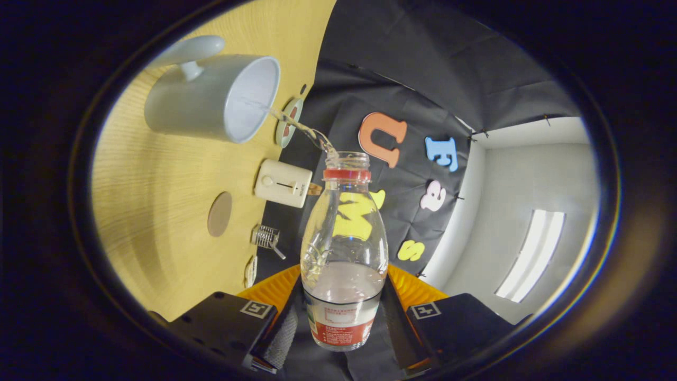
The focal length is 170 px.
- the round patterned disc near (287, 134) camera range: 56.3 centimeters
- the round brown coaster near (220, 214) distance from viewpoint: 27.8 centimeters
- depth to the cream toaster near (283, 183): 45.9 centimeters
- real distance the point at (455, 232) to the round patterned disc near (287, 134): 172.0 centimeters
